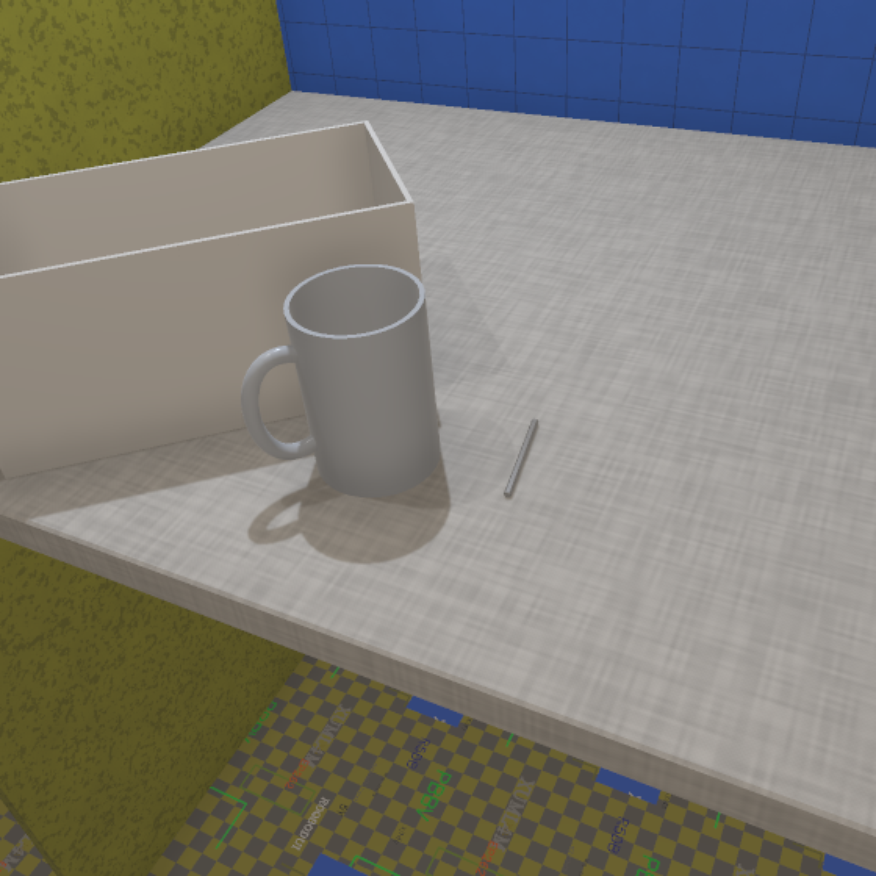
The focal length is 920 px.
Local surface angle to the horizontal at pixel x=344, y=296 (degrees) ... 90°
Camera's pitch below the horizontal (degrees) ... 39°
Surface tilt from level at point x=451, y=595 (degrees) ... 0°
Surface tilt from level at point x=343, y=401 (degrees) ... 90°
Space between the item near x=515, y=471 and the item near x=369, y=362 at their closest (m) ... 0.05 meters
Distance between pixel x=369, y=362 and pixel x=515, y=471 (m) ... 0.12 meters
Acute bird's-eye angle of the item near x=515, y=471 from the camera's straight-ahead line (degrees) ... 22°
